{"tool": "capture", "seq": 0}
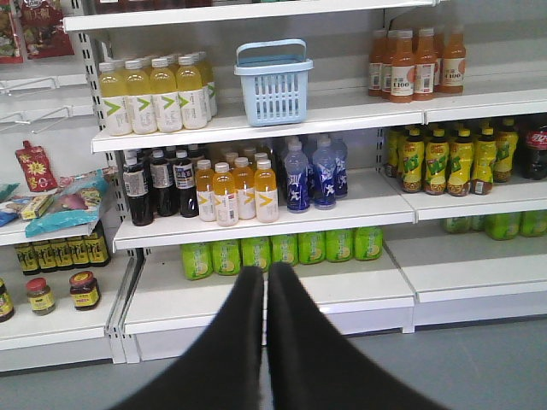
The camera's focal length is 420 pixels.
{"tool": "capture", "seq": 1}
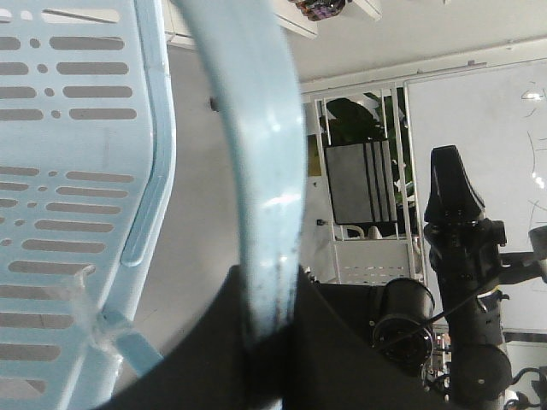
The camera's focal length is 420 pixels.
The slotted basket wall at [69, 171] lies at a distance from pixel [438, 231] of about 0.34 metres.
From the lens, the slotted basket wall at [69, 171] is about 0.29 metres away.
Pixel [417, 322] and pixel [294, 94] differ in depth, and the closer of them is pixel [294, 94].
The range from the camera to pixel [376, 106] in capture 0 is 1.24 metres.
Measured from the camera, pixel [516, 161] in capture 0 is 1.47 metres away.
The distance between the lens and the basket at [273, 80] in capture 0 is 1.05 metres.
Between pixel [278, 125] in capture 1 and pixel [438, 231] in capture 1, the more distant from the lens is pixel [438, 231] in capture 1.
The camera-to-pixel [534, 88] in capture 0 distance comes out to 1.28 metres.
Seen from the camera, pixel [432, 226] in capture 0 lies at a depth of 1.65 metres.
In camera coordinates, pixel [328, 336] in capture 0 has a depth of 0.08 metres.
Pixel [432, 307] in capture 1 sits 0.49 metres from the camera.
